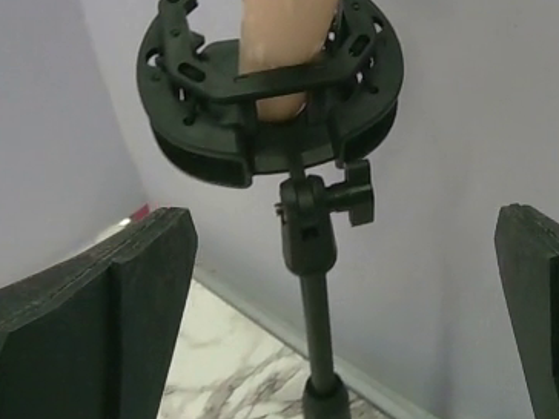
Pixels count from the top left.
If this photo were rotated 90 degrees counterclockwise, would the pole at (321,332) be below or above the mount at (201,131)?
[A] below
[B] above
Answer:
B
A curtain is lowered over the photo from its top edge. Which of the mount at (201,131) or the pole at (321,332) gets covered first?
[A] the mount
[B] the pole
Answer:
A
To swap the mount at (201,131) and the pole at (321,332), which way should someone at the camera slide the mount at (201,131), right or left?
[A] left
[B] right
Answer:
B
